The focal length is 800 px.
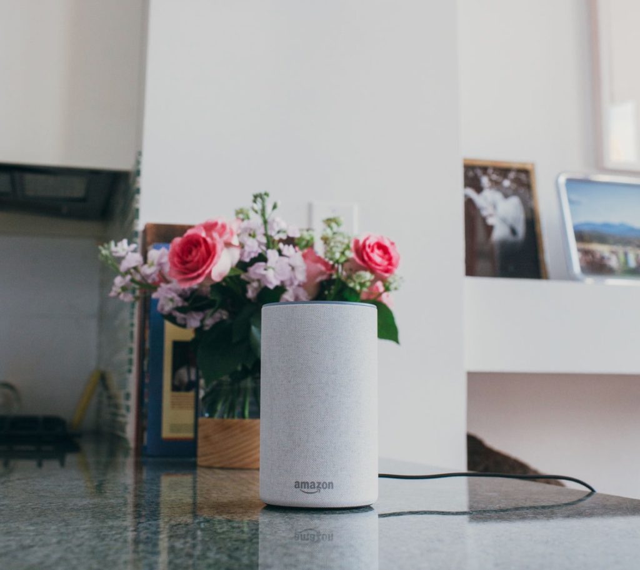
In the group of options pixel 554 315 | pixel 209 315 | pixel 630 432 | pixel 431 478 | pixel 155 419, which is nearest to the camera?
pixel 431 478

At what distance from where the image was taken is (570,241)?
1928mm

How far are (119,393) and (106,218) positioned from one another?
0.65 meters

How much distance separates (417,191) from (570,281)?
576mm

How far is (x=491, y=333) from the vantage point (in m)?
1.67

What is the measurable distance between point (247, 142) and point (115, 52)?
35cm

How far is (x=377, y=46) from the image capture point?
5.20ft

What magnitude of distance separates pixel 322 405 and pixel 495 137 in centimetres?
155

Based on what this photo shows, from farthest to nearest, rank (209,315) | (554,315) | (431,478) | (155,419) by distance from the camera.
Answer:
(554,315) > (155,419) > (209,315) > (431,478)

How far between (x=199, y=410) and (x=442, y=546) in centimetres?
79

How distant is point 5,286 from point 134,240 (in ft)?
2.71

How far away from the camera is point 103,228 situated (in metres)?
2.20

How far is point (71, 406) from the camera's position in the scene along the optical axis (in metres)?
2.14

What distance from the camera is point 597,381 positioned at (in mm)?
2119

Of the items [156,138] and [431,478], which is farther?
[156,138]

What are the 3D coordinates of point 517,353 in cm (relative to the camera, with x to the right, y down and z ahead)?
(42, 14, 169)

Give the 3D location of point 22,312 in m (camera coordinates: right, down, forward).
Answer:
(-0.79, 0.07, 2.13)

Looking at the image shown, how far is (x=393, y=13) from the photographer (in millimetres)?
1597

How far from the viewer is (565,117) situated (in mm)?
2102

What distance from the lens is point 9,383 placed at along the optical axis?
2.11 meters

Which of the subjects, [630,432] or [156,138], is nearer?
[156,138]

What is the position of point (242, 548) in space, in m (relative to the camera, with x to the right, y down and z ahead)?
(-0.05, 0.17, 0.51)

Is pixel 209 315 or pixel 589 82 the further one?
pixel 589 82
